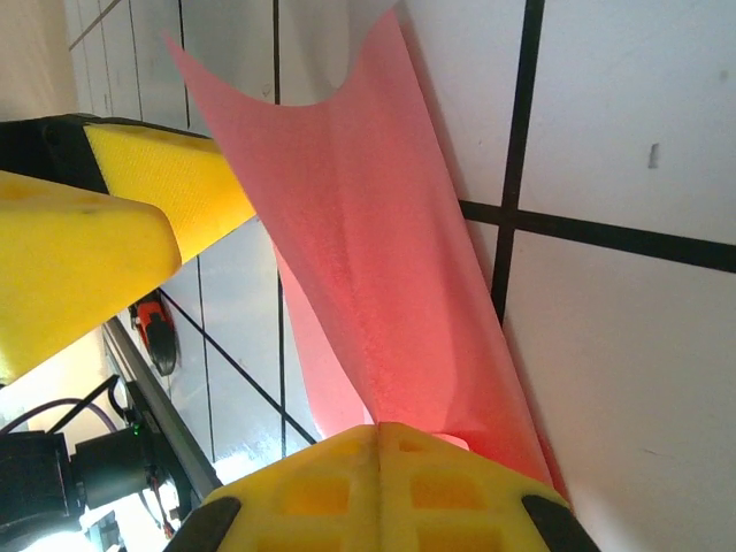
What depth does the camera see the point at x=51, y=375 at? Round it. Maybe 65 cm.
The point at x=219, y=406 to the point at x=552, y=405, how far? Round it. Roughly 23 cm.
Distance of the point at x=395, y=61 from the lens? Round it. The camera is 11 cm from the point at x=395, y=61.
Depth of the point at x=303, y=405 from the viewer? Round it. Approximately 18 cm.
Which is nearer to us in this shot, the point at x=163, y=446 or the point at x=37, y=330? The point at x=37, y=330, it seems.
